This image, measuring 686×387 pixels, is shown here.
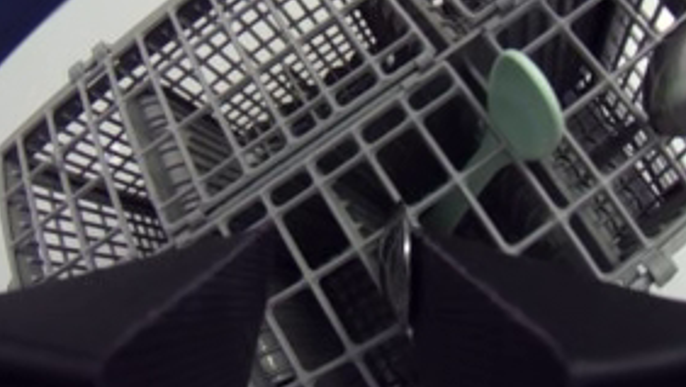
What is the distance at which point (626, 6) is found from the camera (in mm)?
123

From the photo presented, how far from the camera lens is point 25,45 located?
363 millimetres

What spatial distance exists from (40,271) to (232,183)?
0.283ft

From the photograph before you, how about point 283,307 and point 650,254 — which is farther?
point 283,307

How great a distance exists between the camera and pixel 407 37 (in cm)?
14.1

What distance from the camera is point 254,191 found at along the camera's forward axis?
14.4 cm

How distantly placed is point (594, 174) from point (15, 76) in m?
0.40

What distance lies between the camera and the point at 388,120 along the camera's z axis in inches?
5.47

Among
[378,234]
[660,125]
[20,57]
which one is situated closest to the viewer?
[660,125]

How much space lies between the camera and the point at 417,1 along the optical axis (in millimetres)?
144

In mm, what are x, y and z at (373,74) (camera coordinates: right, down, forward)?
(8, -31, 141)

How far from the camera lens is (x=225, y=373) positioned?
8.2 centimetres

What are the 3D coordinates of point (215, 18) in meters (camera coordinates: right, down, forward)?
(-0.040, -0.054, 0.162)

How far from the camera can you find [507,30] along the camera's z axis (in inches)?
5.24

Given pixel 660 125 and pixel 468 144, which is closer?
pixel 660 125

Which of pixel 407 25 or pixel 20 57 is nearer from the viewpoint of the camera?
pixel 407 25

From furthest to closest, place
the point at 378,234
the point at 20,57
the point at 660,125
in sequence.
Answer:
the point at 20,57, the point at 378,234, the point at 660,125

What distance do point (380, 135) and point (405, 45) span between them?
0.03 meters

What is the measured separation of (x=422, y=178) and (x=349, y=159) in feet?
0.06

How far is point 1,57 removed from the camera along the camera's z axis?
0.190 ft

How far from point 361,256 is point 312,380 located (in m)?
0.03

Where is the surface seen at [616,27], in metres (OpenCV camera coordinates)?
(0.074, -0.042, 0.130)
